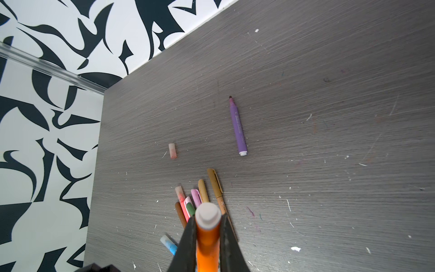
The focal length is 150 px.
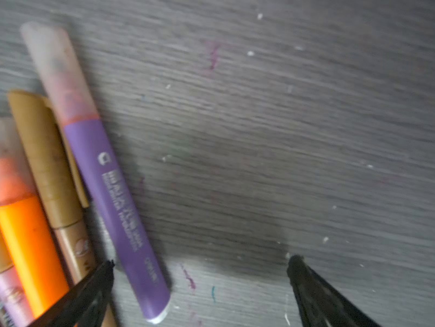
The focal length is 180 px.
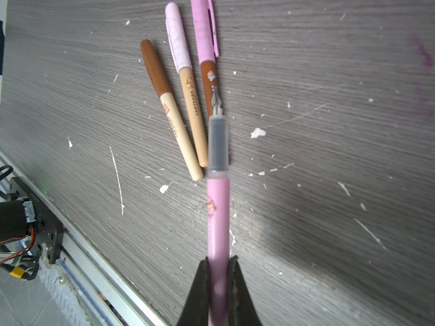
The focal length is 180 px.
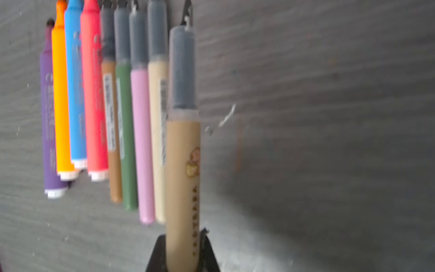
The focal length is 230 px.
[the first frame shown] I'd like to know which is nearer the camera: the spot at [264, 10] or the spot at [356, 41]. Should be the spot at [356, 41].
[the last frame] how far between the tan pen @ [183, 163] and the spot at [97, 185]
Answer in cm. roughly 10.1 cm
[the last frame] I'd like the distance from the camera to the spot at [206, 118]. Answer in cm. The depth is 11.9 cm.
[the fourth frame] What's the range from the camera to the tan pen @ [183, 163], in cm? Its depth is about 8.5 cm.
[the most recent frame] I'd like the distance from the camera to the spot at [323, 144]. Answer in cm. Maybe 10.1 cm.
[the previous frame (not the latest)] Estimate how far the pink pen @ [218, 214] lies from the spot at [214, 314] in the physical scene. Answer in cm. About 4.2 cm.
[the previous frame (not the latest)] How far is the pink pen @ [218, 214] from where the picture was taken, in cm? About 8.9 cm from the camera.
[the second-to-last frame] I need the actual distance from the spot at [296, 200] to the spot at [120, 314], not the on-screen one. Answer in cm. Around 23.9 cm.
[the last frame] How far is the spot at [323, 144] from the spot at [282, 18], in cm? Estimated: 5.3 cm.
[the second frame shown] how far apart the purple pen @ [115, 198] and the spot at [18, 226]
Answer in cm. Looks like 4.6 cm.
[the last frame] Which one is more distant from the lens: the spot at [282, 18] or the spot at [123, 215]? The spot at [123, 215] is the more distant one.
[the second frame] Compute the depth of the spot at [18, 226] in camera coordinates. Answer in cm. Somewhere near 7.8 cm.
